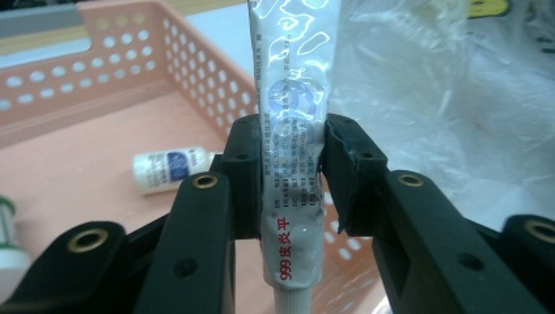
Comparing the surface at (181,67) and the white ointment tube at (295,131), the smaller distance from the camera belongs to the white ointment tube at (295,131).
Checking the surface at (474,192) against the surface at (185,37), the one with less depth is the surface at (185,37).
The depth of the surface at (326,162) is 4 inches.
